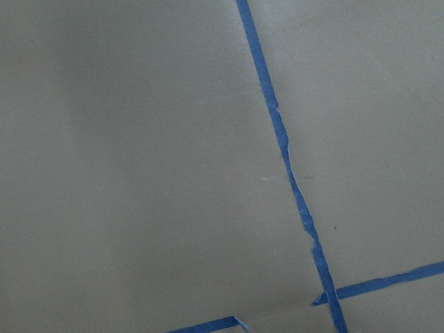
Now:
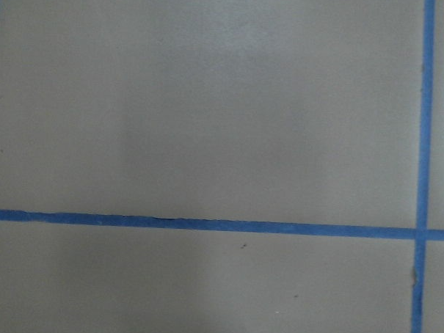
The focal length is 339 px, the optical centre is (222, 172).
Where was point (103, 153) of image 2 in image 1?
[434, 196]
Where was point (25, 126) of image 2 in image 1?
[345, 196]
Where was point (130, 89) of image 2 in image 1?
[436, 124]
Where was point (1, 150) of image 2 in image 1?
[331, 227]
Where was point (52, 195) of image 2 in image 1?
[398, 253]
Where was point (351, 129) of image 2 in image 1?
out of view
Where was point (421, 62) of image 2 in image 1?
out of view
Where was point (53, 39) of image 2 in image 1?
[339, 105]
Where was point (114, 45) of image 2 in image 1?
[401, 87]
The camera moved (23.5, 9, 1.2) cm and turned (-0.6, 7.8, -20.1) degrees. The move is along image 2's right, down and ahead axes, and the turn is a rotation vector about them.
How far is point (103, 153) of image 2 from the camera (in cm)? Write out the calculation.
In image 1: (434, 196)
Lens distortion: small
With the camera's turn undone = (434, 196) rotated by (0.6, -7.8, 20.1) degrees = (357, 250)
Shift in x = 357 − 103 = 254 px
Pixels from centre = 357 − 222 = 135 px
Depth = (focal length × move right − pixels from centre × move ahead) ÷ shift = (339 × 23.5 − 135 × 1.2) ÷ 254 = (7966.5 − 162) ÷ 254 = 7804.5 ÷ 254 = 30.7 cm
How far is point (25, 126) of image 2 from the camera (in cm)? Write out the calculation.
In image 1: (345, 196)
Lens distortion: small
With the camera's turn undone = (345, 196) rotated by (0.6, -7.8, 20.1) degrees = (281, 223)
Shift in x = 281 − 25 = 256 px
Pixels from centre = 281 − 222 = 59 px
Depth = (focal length × move right − pixels from centre × move ahead) ÷ shift = (339 × 23.5 − 59 × 1.2) ÷ 256 = (7966.5 − 70.8) ÷ 256 = 7895.7 ÷ 256 = 30.8 cm
